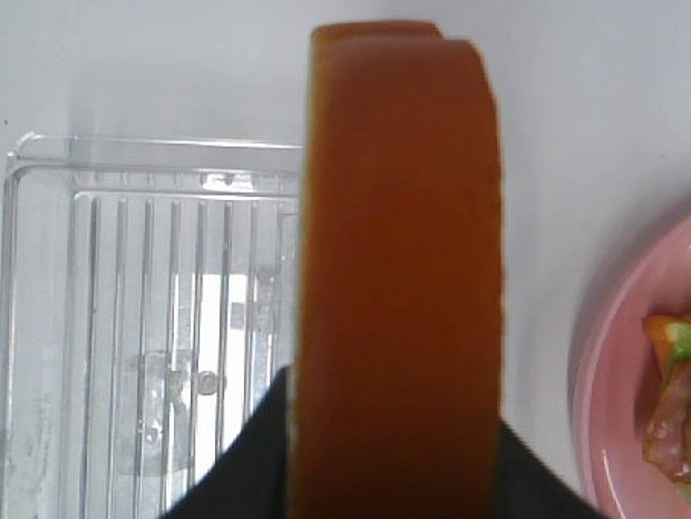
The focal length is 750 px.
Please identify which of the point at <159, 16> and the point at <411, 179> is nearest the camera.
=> point at <411, 179>
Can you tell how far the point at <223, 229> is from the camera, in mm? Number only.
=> 323
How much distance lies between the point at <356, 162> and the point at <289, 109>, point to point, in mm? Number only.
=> 261
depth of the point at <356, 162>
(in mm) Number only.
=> 69
